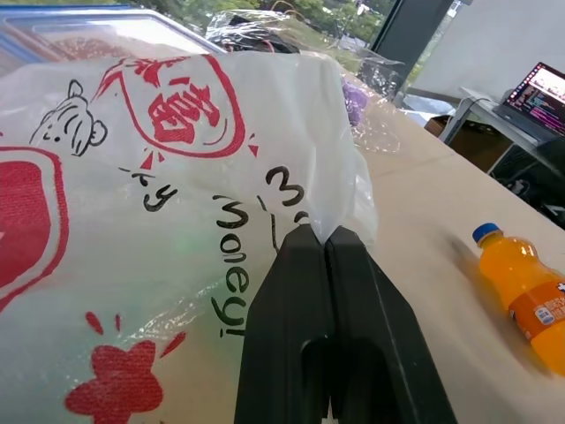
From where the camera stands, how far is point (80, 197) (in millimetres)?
122

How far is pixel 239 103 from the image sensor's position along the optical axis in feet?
0.403

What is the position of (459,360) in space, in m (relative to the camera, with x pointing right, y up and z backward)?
(0.137, -0.114, -0.265)

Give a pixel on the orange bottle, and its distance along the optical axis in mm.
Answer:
(526,296), 301 mm

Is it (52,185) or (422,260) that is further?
(422,260)

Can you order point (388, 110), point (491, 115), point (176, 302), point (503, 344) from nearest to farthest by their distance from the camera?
point (176, 302)
point (503, 344)
point (388, 110)
point (491, 115)

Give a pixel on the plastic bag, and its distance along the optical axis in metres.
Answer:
(177, 220), 0.116 metres

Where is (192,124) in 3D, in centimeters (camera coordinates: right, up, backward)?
(-3.3, 3.3, -12.7)

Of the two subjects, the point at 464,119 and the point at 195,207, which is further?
the point at 464,119

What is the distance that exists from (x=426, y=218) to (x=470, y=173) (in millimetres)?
248

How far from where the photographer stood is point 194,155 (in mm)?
123

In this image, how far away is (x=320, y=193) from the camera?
0.102 meters

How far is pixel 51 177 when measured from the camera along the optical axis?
0.125 metres

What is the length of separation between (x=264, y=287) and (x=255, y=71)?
8.4 cm

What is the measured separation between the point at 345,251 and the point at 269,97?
66 mm

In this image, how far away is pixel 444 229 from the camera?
1.342 feet

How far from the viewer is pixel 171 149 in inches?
4.97

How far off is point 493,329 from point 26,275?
0.345 metres

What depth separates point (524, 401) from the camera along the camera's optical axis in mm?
259
